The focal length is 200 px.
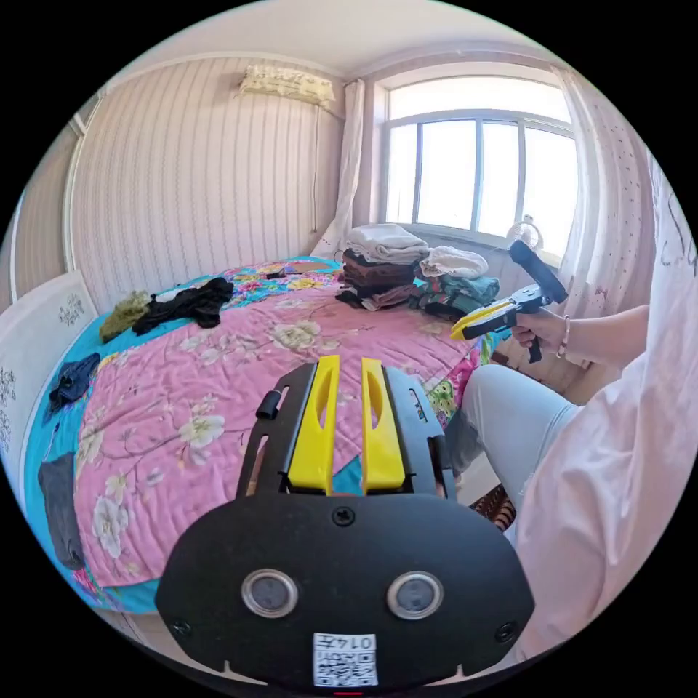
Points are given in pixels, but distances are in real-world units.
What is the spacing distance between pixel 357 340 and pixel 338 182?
2.255 m

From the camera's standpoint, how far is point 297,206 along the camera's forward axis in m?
1.696

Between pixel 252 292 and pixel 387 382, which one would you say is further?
pixel 252 292

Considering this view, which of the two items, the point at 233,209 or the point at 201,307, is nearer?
the point at 201,307

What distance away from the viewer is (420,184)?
1480 mm

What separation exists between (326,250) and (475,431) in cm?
204.6

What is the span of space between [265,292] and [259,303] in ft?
0.563

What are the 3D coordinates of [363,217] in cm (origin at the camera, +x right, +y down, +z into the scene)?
(12.5, -145.4, 186.8)

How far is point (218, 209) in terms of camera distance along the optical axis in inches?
48.77

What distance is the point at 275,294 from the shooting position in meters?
0.956

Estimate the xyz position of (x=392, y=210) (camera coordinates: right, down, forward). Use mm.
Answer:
(433, -1536, 1819)

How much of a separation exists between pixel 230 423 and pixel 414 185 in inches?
90.98

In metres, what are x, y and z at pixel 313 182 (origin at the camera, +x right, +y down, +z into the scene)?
(-0.403, -1.794, 1.638)

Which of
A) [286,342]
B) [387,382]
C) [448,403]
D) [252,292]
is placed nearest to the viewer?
[387,382]

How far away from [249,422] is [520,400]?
0.569 m

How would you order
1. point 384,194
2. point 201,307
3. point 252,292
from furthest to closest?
point 384,194, point 252,292, point 201,307

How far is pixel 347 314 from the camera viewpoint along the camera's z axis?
29.82 inches

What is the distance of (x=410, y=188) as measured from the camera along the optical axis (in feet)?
5.165

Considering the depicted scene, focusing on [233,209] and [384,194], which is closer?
[233,209]

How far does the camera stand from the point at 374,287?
2.540 ft

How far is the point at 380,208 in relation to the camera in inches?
72.74

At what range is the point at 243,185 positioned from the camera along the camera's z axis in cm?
125.8

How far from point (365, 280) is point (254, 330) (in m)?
0.445
